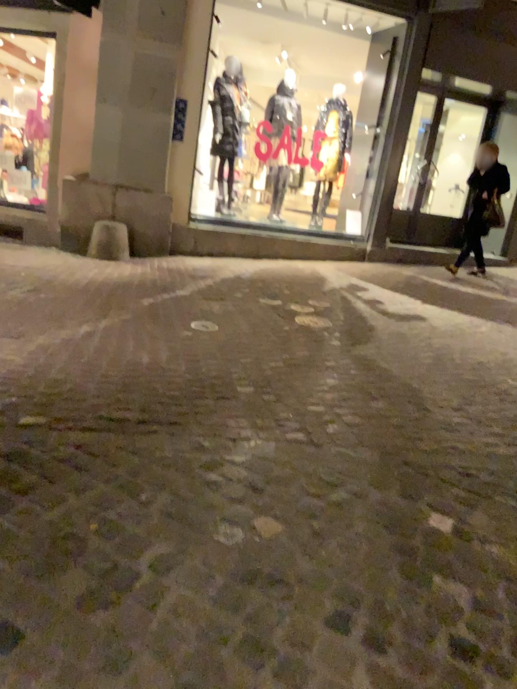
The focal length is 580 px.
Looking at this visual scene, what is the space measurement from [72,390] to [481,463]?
1.86 m

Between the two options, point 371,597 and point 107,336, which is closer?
point 371,597

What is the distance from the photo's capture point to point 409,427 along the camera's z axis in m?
2.71

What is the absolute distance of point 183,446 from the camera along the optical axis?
228cm

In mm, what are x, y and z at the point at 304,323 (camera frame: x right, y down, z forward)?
(364, -109, 4492)

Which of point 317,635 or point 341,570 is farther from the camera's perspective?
point 341,570

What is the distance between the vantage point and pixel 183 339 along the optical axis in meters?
3.76

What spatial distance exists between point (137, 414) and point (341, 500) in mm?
988

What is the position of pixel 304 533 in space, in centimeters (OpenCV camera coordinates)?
(15, 63, 184)

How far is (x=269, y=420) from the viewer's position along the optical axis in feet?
8.65

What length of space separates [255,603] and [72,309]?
3148 mm

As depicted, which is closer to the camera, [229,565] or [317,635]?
[317,635]

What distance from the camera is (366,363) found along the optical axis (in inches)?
144

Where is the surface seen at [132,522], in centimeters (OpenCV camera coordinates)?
(-39, 58, 179)

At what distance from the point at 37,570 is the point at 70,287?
3.64 m

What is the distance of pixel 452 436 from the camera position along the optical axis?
2672 millimetres

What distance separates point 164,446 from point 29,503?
0.57 meters

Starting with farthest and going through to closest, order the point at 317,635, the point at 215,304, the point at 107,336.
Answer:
1. the point at 215,304
2. the point at 107,336
3. the point at 317,635

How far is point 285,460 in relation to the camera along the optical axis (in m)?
2.27

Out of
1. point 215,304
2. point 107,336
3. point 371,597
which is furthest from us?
point 215,304

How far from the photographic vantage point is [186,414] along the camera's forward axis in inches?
102

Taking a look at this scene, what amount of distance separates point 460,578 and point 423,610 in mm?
208

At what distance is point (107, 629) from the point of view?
141 centimetres
